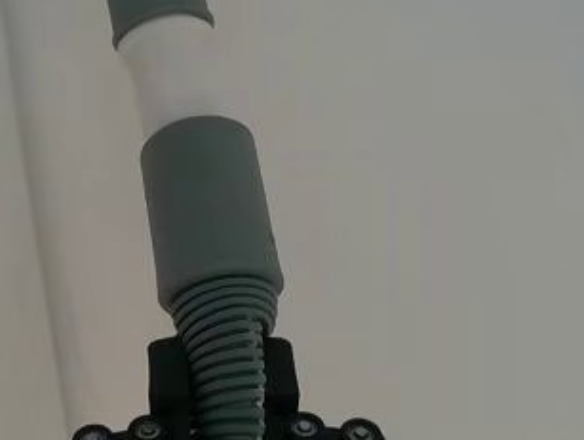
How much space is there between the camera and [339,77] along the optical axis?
41.8cm

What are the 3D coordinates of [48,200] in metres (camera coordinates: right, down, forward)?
(-0.135, -0.011, 0.402)

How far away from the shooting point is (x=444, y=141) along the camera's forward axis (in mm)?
405

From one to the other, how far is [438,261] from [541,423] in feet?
0.307

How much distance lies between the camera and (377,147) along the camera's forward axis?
40.8 centimetres

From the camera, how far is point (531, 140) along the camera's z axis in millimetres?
409

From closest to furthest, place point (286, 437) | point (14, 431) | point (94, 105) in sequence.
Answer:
point (286, 437) → point (14, 431) → point (94, 105)

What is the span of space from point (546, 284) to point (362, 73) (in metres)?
0.145

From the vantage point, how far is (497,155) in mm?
404

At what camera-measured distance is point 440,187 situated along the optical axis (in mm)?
401

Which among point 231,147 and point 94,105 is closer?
point 231,147

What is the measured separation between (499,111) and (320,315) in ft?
0.460

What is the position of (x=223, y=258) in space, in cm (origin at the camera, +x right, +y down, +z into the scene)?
(-1.5, 0.8, 16.5)

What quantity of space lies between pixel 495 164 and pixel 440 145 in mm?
29

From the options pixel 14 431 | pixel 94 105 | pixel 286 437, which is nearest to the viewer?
pixel 286 437

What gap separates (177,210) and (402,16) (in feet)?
0.930

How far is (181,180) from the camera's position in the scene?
17.1 cm

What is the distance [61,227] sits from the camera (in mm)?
407

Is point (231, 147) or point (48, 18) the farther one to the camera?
point (48, 18)

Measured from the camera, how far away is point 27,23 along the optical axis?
41.2 centimetres

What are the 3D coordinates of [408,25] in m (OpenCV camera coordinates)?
(0.060, -0.103, 0.417)

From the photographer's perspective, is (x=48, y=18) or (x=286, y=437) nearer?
(x=286, y=437)

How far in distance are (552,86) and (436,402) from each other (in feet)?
0.580
